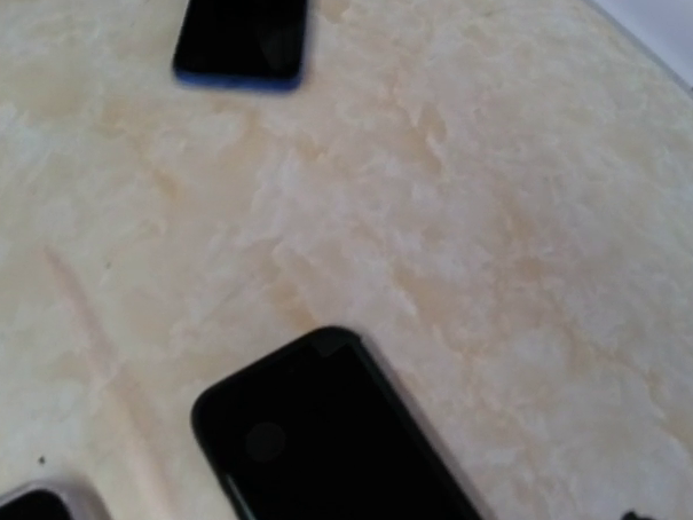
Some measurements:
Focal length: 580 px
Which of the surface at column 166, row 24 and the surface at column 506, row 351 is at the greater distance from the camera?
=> the surface at column 166, row 24
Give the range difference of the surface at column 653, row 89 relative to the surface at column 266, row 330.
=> 4.9 inches
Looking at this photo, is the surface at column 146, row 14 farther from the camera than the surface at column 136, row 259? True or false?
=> true
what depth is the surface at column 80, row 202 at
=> 10.2 inches
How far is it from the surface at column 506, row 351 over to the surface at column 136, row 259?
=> 6.7 inches
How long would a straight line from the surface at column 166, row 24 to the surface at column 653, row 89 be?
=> 12.8 inches
